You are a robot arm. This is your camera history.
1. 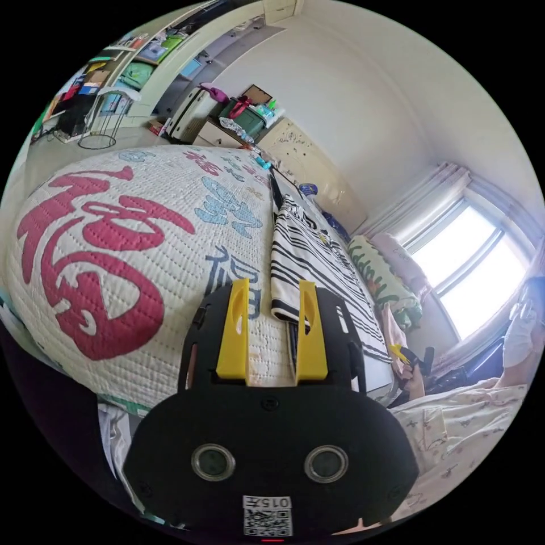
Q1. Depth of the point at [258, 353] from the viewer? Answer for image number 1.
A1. About 20 cm.

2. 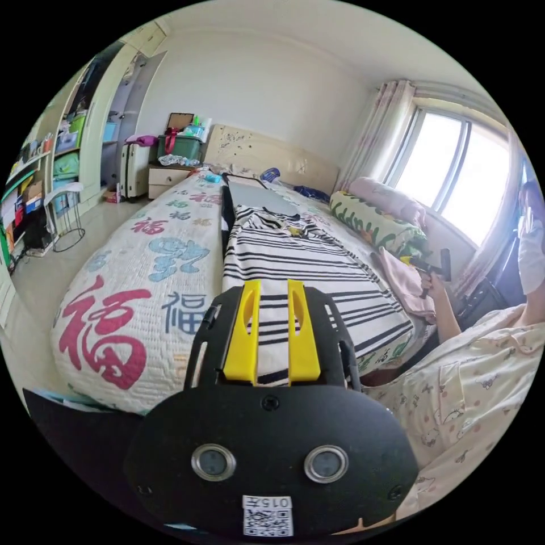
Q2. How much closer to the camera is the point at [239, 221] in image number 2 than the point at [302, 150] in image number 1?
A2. 153 cm.

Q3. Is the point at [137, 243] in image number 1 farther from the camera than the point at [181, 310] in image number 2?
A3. No.

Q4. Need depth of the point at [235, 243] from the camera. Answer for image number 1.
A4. About 31 cm.

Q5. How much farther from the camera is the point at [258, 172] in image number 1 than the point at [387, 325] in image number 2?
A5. 53 cm.

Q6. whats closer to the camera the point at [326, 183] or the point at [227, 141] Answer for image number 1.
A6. The point at [227, 141].

